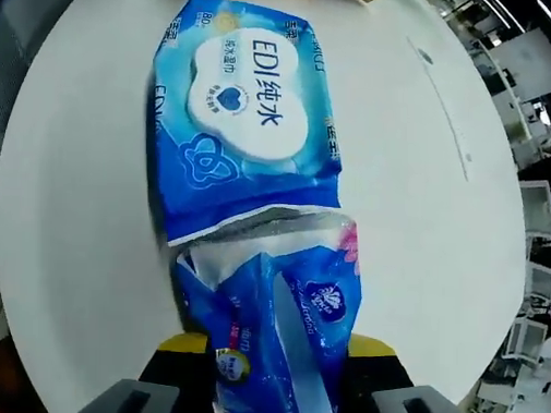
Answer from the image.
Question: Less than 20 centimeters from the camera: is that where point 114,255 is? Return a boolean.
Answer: True

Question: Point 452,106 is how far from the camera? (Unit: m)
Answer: 0.298 meters

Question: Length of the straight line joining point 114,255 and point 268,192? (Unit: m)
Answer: 0.103 meters

